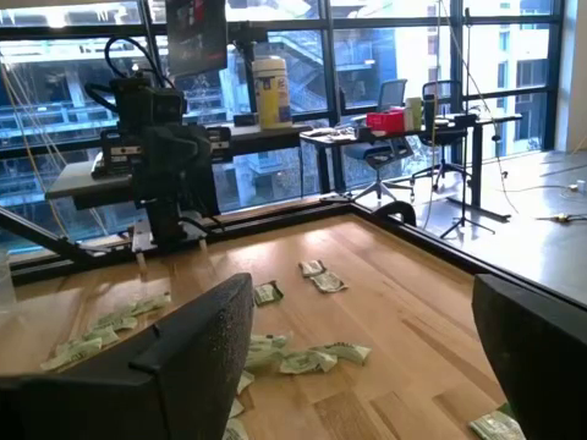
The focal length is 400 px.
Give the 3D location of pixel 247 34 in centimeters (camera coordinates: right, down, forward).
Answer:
(-17.8, -73.4, 159.2)

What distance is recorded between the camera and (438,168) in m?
3.528

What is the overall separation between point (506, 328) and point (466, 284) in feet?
1.512

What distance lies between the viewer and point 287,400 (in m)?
0.348

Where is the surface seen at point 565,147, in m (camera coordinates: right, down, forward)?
(3.114, -0.836, 4.244)

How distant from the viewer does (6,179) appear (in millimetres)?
3013

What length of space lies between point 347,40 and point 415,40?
2.212ft

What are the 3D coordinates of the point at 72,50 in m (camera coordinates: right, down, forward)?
(-1.555, -1.201, 2.952)

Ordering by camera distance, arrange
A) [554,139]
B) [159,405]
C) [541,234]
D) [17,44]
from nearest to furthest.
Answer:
[159,405] → [541,234] → [17,44] → [554,139]

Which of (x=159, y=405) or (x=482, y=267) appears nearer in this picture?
(x=159, y=405)

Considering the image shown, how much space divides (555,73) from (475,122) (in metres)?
2.422

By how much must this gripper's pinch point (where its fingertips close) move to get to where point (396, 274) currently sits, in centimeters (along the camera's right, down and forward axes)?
(12.8, 5.9, 45.1)

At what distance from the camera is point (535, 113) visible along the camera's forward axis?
4195 mm

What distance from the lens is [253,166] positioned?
3.246 meters

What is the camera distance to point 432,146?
258.1 centimetres

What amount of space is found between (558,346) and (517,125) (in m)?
4.934

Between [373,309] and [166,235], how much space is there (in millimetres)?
423

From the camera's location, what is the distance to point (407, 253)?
627 millimetres

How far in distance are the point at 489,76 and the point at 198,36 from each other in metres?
3.714

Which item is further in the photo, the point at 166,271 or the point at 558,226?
the point at 558,226

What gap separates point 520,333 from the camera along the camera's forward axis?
80 mm

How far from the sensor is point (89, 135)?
3.102 m

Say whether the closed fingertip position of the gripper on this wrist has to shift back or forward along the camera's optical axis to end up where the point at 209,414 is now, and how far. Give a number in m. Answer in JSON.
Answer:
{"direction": "back", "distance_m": 0.027}

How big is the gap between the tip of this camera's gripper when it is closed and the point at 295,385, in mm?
292

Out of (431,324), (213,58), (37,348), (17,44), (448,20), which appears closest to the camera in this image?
(431,324)

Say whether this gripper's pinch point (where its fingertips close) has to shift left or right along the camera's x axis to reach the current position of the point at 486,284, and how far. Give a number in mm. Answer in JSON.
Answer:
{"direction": "right", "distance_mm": 27}

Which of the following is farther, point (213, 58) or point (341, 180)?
point (341, 180)
